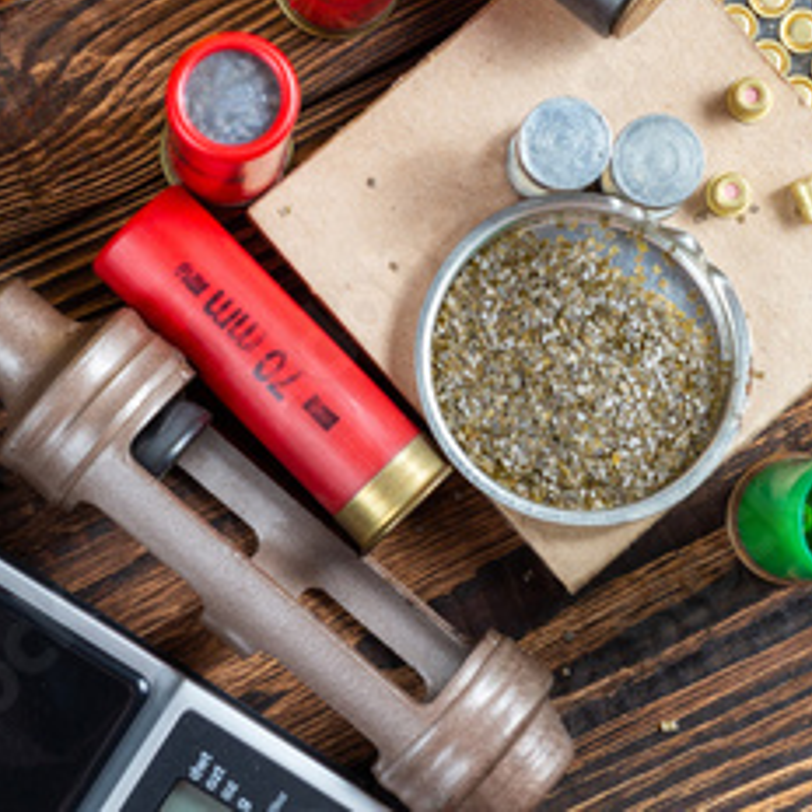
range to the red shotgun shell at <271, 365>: 43.9 centimetres.
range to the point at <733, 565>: 47.5 centimetres.
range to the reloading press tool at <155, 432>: 43.0 centimetres.
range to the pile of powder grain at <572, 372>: 44.9 centimetres.
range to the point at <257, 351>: 43.9 centimetres.
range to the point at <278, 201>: 44.7 centimetres.
